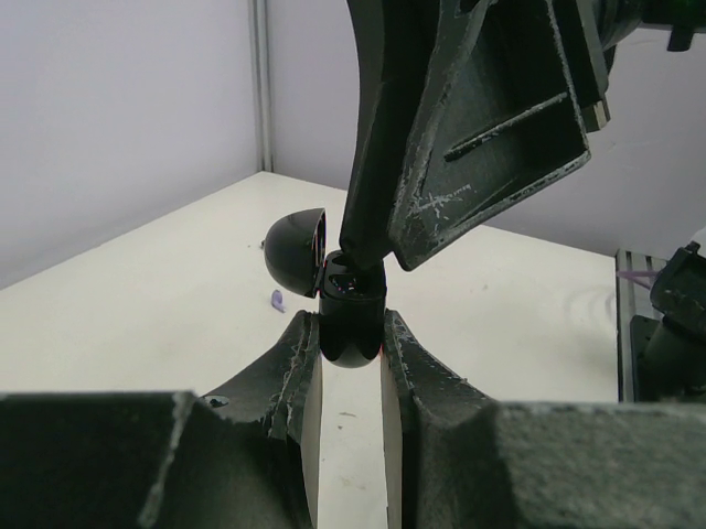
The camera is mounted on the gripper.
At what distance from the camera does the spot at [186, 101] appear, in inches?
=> It's about 28.9 inches away.
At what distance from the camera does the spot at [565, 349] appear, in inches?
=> It's about 19.6 inches away.
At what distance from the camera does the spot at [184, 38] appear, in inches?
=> It's about 27.3 inches away.
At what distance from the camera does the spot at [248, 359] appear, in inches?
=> It's about 18.1 inches away.
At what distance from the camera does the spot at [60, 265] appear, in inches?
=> It's about 23.2 inches away.
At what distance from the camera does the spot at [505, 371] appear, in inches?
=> It's about 18.2 inches away.
